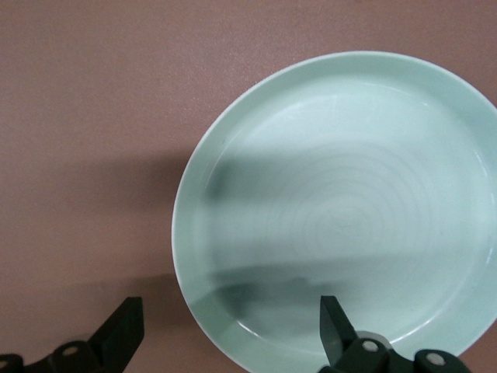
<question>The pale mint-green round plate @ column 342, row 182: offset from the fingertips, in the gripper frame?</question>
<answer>61 millimetres to the right, 66 millimetres up and 7 millimetres forward</answer>
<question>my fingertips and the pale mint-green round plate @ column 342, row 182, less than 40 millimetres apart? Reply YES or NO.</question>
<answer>NO</answer>
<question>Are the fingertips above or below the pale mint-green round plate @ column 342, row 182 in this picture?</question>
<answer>below</answer>
